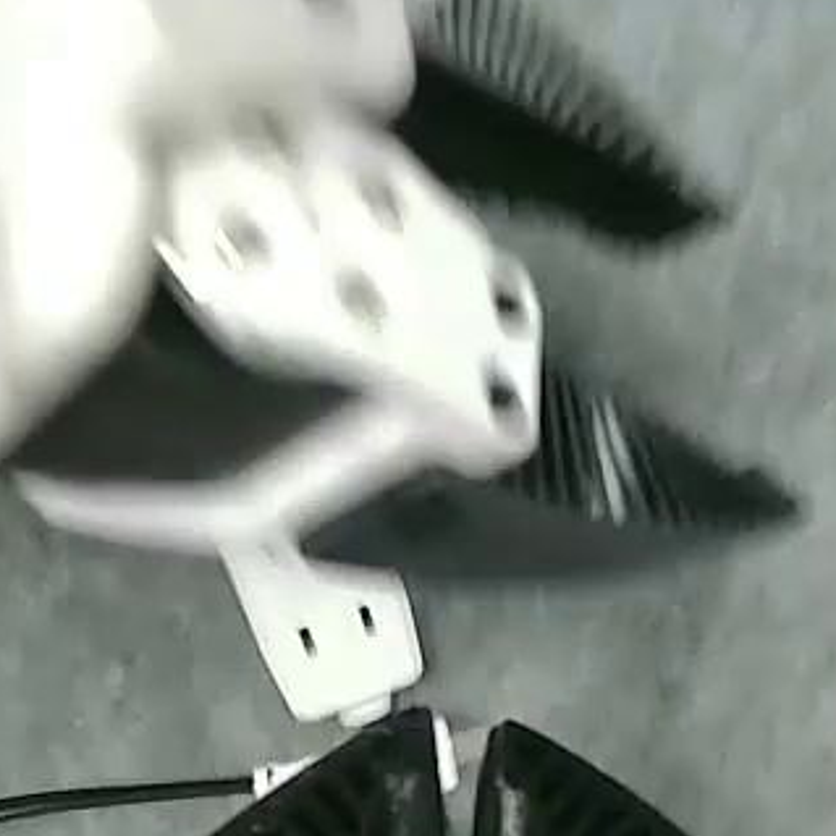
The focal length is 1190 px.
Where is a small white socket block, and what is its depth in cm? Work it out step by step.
Location: (323, 632)
Opposite edges: (259, 653), (404, 592)
Size in the image = √((404 - 259)² + (653 - 592)²) = 157 px
Real size ≈ 3.2 cm
Distance = focal length · real size / size in the image = 1190 · 3.2 / 157 = 24.3 cm
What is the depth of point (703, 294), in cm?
26.6
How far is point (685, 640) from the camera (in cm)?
27.7
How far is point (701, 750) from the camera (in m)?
0.282
